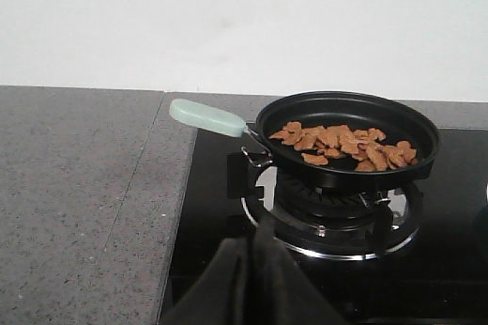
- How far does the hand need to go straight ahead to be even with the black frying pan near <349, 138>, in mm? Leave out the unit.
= 314
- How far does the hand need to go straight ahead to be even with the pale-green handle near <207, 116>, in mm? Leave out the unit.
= 268
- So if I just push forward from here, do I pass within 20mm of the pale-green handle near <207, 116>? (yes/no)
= no
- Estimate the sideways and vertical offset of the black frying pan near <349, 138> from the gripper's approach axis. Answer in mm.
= right: 91 and down: 52
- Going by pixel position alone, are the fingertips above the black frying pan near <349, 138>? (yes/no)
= no
